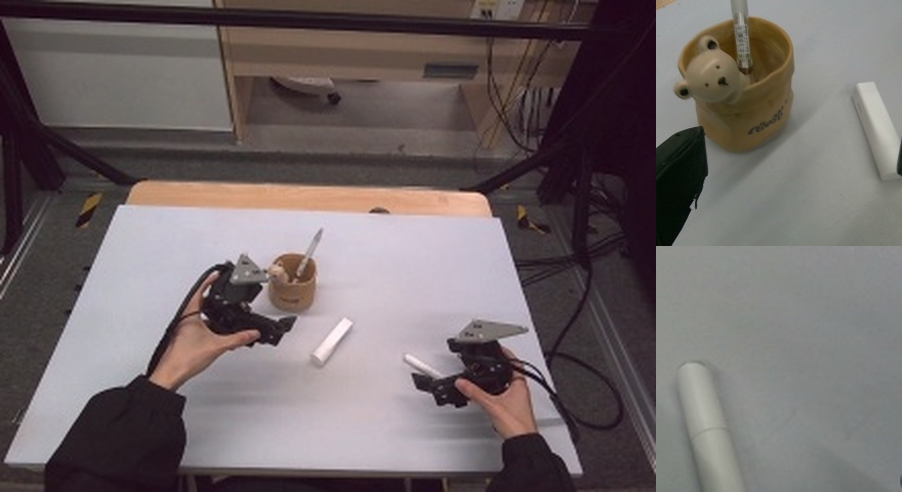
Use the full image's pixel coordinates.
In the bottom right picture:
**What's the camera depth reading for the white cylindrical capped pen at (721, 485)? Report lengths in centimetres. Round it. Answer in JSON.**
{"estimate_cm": 11}

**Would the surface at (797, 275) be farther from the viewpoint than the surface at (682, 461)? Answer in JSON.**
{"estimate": true}

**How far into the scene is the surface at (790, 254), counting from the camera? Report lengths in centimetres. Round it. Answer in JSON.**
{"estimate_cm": 18}

